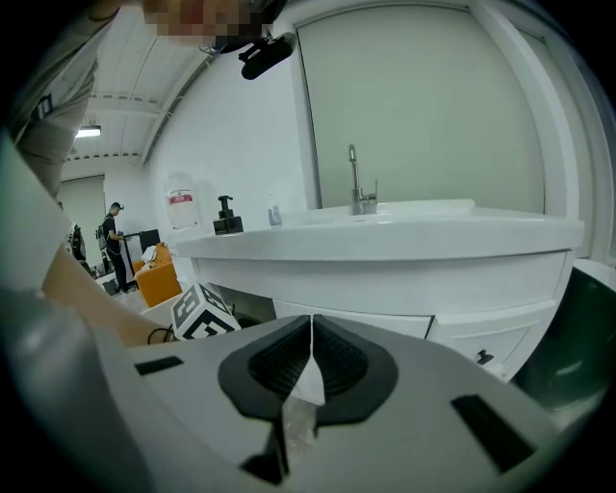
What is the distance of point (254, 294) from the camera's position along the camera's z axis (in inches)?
11.79

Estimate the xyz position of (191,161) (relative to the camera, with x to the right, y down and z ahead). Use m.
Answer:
(-1.185, -0.825, 1.084)

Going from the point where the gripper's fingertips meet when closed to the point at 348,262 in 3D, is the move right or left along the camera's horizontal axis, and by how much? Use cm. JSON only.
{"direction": "right", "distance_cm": 5.8}

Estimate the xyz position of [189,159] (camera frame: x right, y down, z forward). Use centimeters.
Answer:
(-122.9, -86.1, 109.1)

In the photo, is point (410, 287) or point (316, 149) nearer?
point (410, 287)

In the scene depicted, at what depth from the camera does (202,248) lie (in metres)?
0.290

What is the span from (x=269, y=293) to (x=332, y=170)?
0.723m

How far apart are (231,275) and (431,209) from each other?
0.723 m

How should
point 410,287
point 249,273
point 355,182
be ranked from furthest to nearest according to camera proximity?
1. point 355,182
2. point 249,273
3. point 410,287

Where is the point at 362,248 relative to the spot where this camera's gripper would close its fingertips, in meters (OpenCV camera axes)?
(0.067, -0.048, 0.059)

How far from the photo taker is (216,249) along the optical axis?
0.268 meters

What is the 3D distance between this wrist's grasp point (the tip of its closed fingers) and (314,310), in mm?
153

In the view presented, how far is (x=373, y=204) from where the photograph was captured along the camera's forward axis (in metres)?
0.544

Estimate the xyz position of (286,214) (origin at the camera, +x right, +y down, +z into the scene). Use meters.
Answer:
(-0.133, -0.164, 0.766)

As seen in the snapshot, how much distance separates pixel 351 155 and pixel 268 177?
539 mm

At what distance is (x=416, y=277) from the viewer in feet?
0.536

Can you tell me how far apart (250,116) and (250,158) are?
30.1 centimetres

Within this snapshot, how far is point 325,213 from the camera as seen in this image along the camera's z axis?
0.663 meters

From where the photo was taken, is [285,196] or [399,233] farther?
[285,196]

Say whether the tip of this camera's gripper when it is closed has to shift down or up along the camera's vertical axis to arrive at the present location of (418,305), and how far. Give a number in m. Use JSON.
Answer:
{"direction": "down", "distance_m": 0.033}

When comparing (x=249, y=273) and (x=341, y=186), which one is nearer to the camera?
(x=249, y=273)

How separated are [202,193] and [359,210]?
1.304m

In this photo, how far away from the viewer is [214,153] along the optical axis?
0.922 meters

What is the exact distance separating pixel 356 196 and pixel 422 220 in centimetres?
45.4

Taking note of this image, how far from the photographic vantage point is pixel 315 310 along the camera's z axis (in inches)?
9.62

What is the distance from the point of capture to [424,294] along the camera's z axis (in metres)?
0.163

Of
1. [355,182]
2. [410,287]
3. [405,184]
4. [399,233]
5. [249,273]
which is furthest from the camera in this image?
[405,184]
